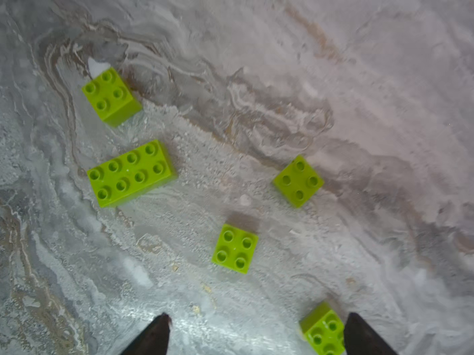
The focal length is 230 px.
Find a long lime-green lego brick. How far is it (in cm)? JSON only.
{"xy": [142, 169], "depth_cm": 19.1}
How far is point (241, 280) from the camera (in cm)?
20.9
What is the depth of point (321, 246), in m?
0.213
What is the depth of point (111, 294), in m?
0.205
